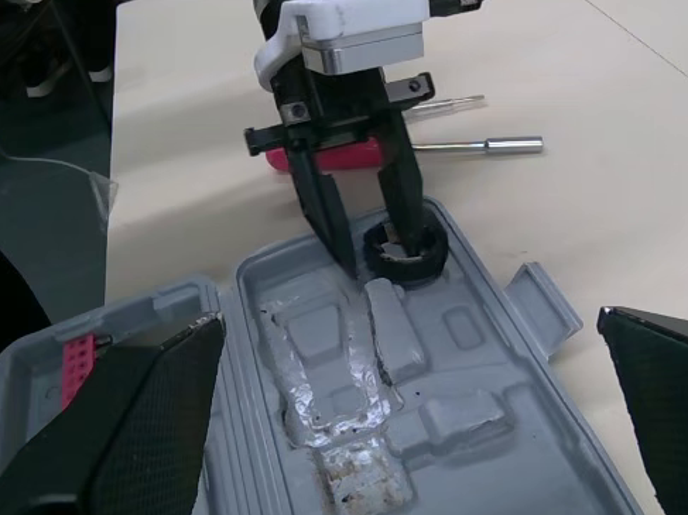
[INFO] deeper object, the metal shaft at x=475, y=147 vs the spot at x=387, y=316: metal shaft at x=475, y=147
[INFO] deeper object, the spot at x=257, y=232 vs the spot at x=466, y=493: spot at x=257, y=232
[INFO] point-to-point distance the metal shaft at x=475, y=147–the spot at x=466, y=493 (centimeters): 21.8
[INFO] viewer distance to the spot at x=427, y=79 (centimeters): 27.7
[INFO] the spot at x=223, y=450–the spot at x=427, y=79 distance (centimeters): 20.0
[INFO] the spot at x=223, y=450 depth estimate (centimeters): 24.4
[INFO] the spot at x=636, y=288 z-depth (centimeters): 26.7
